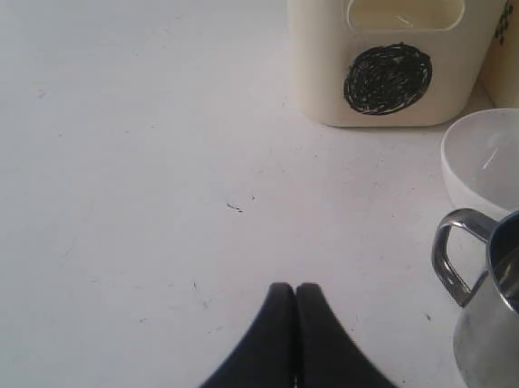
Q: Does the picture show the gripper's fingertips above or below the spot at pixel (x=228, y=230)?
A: Below.
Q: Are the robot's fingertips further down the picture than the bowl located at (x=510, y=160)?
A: Yes.
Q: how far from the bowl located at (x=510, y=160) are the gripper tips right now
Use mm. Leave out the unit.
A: 292
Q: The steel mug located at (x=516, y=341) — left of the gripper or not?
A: No.
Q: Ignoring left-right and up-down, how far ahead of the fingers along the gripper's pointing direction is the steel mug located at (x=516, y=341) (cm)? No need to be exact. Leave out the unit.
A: 4
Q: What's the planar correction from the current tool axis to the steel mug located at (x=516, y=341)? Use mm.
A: 86 right, then 41 down
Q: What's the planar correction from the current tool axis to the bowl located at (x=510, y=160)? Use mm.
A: 170 right, then 24 down
